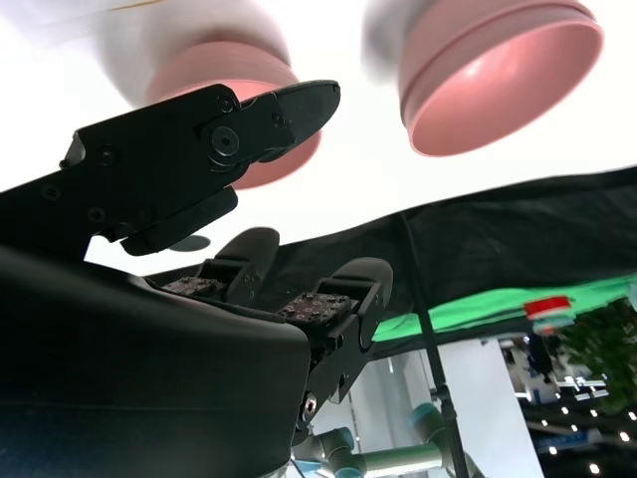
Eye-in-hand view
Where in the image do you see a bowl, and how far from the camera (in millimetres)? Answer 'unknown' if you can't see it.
214,69, 231 millimetres
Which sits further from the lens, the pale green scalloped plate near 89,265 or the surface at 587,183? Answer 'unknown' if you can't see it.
unknown
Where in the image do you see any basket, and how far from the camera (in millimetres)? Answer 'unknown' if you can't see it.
unknown
